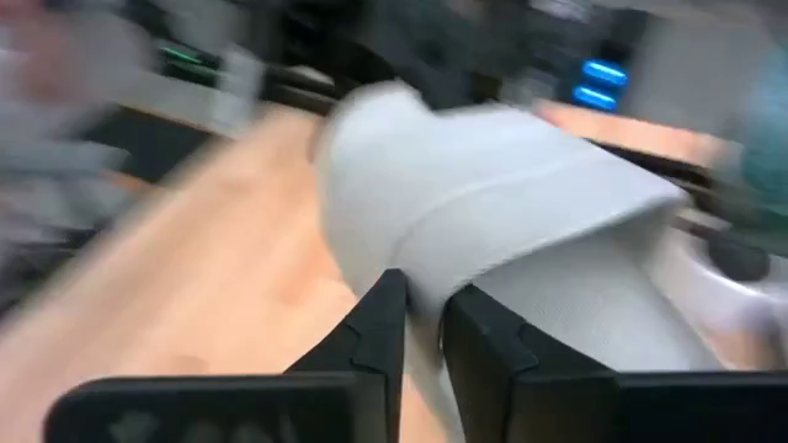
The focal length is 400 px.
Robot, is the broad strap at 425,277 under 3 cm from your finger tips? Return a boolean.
True

